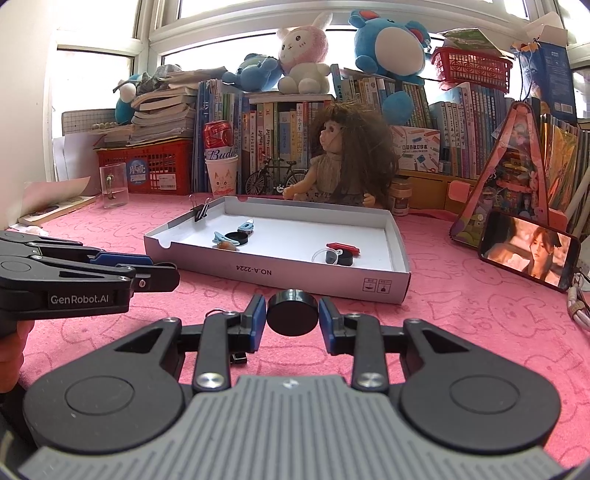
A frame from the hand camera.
**At which pixel can you see the shallow white box, and how far away, in mm?**
(280, 275), 268 mm

**What is the distance between the point at (217, 182) and the point at (337, 21), measured point to point? A rough figure will do.**
588 mm.

**How far is the solid black disc at (292, 318) away from the point at (392, 221)? A rough figure will do.**
307 mm.

**Which is closer: the point at (400, 182), the point at (167, 126)?**
The point at (400, 182).

